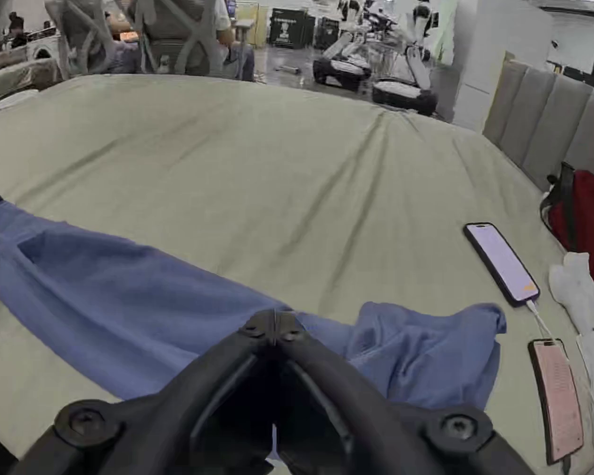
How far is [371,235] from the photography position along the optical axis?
0.346 meters

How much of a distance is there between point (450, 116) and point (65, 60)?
354.4cm

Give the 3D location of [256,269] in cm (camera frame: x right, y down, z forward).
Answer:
(-4.2, 3.4, 27.8)

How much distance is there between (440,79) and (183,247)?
3670 mm

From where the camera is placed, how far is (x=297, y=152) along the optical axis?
48.8cm

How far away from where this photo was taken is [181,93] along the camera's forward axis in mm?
706

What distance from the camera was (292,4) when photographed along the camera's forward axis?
5101 millimetres

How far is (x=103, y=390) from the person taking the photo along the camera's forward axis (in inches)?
5.93

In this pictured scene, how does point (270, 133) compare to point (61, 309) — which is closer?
point (61, 309)

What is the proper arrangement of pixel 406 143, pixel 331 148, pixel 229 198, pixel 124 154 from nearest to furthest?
pixel 229 198
pixel 124 154
pixel 331 148
pixel 406 143

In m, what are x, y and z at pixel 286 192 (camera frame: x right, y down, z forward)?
(-0.015, -0.064, 0.386)

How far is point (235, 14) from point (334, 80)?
1996mm

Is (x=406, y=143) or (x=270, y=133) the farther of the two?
(x=406, y=143)

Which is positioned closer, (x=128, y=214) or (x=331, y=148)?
(x=128, y=214)

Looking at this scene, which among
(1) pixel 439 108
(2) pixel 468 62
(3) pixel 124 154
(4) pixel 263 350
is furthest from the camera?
(1) pixel 439 108

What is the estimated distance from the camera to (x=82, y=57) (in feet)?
3.256

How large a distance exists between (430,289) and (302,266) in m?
0.155

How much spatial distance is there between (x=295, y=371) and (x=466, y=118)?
3265mm

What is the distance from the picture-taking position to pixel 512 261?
33.2 centimetres

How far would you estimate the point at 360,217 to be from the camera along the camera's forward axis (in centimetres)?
37.1

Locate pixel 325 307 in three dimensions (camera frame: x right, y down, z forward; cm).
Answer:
(2.9, 6.9, 25.9)

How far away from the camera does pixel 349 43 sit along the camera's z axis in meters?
2.835

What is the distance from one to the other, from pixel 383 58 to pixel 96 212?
3.926 metres
